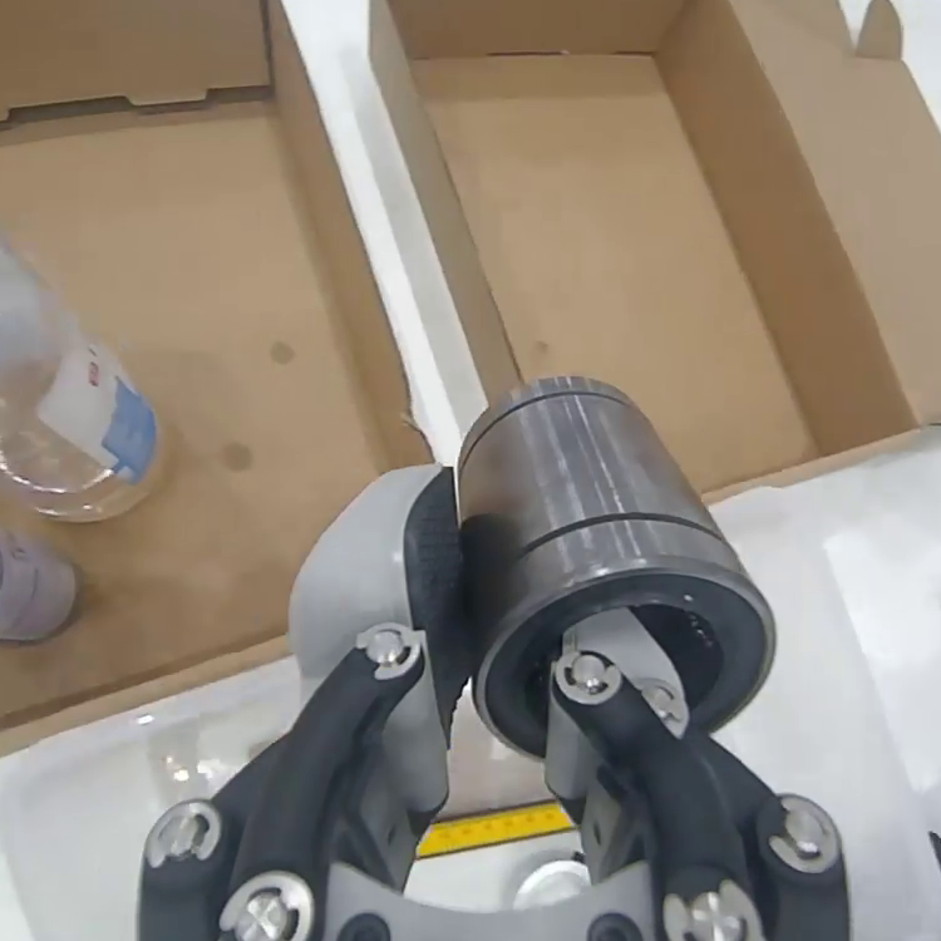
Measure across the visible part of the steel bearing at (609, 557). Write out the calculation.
Physical size ~ 5.0 cm
Opposite edges: (462, 580), (725, 540)
Size in the image = sqrt((725 - 462)**2 + (580 - 540)**2) = 266 px
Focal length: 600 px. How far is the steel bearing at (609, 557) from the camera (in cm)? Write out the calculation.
Depth = focal length * physical size / size in the image = 600 * 5.0 / 266 = 11.3 cm
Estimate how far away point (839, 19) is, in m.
0.445
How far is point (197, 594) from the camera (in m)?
0.268
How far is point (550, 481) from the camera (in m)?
0.117
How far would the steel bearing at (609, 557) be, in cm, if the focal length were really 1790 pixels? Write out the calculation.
Depth = focal length * physical size / size in the image = 1790 * 5.0 / 266 = 33.6 cm
